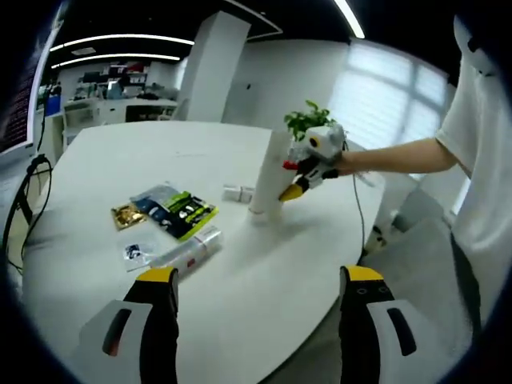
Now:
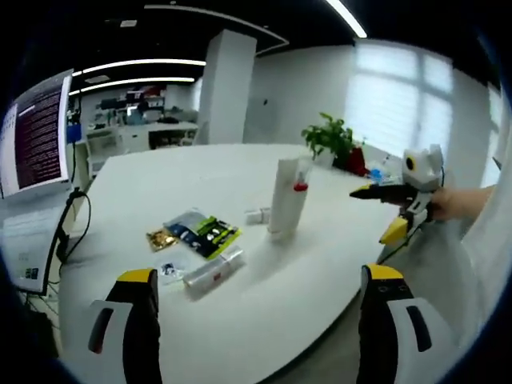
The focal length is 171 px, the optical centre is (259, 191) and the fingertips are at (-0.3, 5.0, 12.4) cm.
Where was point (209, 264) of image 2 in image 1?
[181, 247]
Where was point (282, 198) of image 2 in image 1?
[269, 175]
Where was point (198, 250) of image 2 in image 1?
[169, 229]
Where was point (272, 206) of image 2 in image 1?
[257, 183]
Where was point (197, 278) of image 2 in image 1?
[166, 264]
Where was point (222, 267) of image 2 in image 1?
[198, 251]
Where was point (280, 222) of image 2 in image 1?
[265, 202]
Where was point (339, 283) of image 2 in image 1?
[328, 273]
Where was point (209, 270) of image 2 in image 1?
[181, 254]
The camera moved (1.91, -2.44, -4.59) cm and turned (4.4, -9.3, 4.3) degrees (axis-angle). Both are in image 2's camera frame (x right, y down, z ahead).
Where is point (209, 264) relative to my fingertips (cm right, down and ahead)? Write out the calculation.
In image 1: (181, 247)
Lens distortion: too large to triangulate
Depth by eye ≈ 26.0 cm
Right of the camera ≈ -8.3 cm
Down from the camera ≈ 12.4 cm
From the fingertips = (right, down, depth) − fingertips = (-8.3, 12.4, 26.0) − (-0.3, 5.0, 12.4) = (-8.0, 7.4, 13.6) cm
Would closing now pinch that exact spot? no
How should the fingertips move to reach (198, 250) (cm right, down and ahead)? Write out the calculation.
In image 1: (169, 229)
Lens distortion: too large to triangulate
Depth by eye ≈ 31.7 cm
Right of the camera ≈ -12.3 cm
Down from the camera ≈ 11.9 cm
From the fingertips = (right, down, depth) − fingertips = (-12.3, 11.9, 31.7) − (-0.3, 5.0, 12.4) = (-12.0, 6.9, 19.3) cm
Would closing now pinch that exact spot? no
